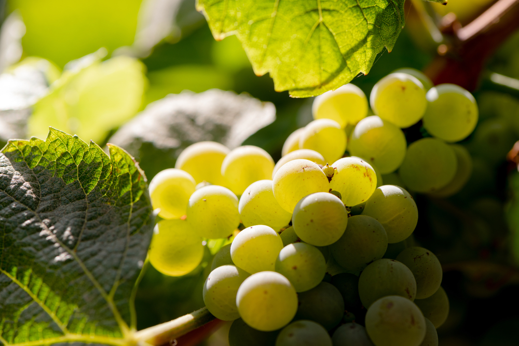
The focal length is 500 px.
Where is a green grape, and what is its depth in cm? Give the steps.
Location: (267, 301)
Edges: (237, 290), (296, 312)
Span in the image = sqrt((296 - 237)**2 + (312 - 290)**2) = 63 px
Actual span ~ 1.4 cm
Distance = focal length * actual span / span in the image = 500 * 1.4 / 63 = 11.1 cm
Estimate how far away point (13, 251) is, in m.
0.134
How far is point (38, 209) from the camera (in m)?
0.136
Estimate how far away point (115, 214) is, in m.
0.136
